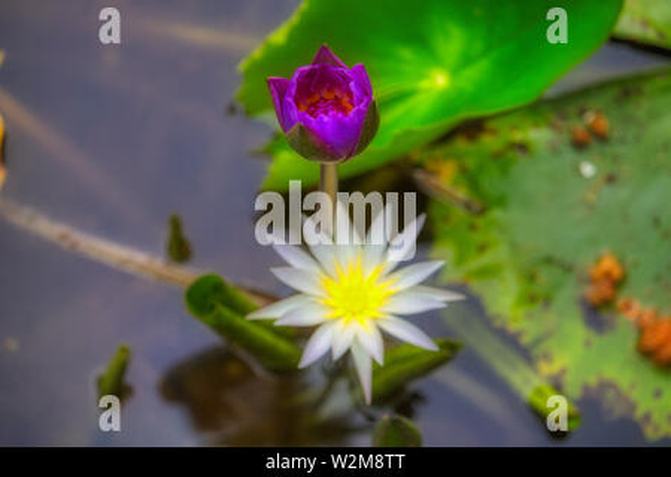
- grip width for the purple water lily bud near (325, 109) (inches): 1.9
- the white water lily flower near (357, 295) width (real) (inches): 4.3
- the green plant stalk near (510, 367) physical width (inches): 0.7
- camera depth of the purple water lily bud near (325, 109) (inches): 23.2
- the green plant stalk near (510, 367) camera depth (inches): 26.2
